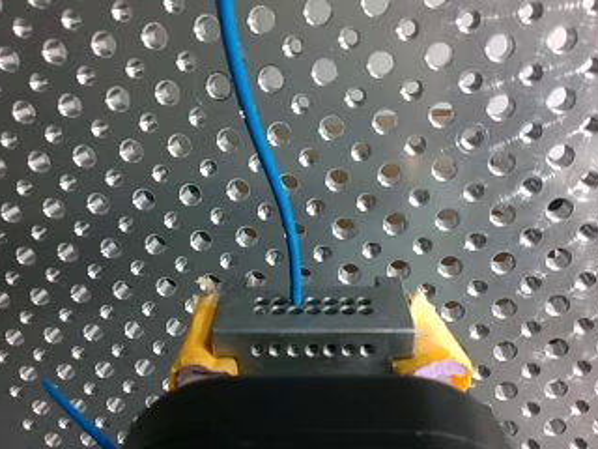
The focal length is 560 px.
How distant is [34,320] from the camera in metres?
0.260

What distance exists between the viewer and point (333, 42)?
7.90 inches

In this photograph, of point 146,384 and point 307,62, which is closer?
point 307,62

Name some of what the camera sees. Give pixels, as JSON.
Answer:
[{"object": "blue cable", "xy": [266, 159]}, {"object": "dark connector block", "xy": [313, 328]}]

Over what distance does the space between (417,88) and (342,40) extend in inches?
1.27

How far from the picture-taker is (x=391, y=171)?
0.216 meters

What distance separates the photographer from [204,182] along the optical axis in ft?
0.740

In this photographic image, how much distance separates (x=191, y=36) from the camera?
206mm

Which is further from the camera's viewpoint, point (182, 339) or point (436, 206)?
point (182, 339)

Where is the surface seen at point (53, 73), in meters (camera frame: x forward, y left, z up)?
(0.218, 0.094, 0.057)

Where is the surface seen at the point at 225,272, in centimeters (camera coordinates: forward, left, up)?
(23.8, 3.1, -2.0)

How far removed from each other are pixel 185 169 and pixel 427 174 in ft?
0.309

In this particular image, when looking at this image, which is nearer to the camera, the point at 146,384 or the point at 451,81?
the point at 451,81

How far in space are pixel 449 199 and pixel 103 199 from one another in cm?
14.1

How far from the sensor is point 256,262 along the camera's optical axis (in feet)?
0.770

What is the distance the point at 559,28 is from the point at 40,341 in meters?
0.251

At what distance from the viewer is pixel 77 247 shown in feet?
0.800

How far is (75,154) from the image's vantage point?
22.9 centimetres
